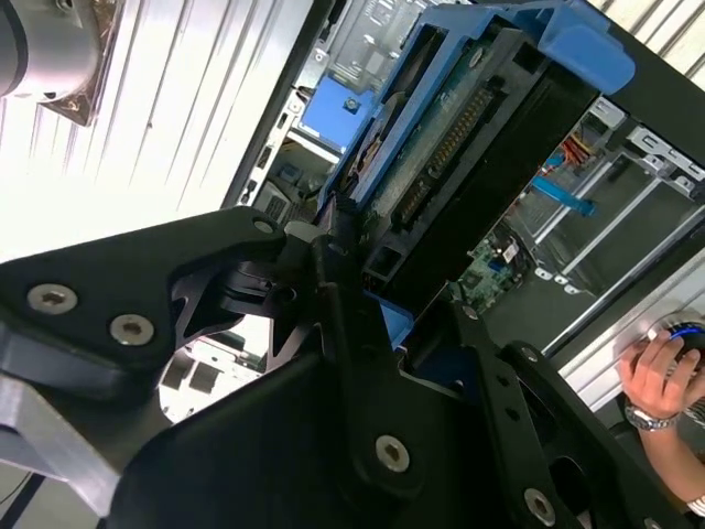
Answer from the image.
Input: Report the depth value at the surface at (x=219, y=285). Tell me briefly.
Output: The distance between the lens and the surface at (x=219, y=285) is 10.7 centimeters.
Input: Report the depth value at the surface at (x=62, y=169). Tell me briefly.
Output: The distance between the lens and the surface at (x=62, y=169) is 53.9 centimeters.
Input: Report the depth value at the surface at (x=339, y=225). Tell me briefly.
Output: The distance between the lens and the surface at (x=339, y=225) is 14.0 centimeters.
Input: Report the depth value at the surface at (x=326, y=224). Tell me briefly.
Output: The distance between the lens and the surface at (x=326, y=224) is 15.0 centimeters.
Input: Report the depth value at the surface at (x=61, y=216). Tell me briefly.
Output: The distance between the lens and the surface at (x=61, y=216) is 57.4 centimeters.
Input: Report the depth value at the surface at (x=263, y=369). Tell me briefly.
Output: The distance between the lens and the surface at (x=263, y=369) is 47.6 centimeters.
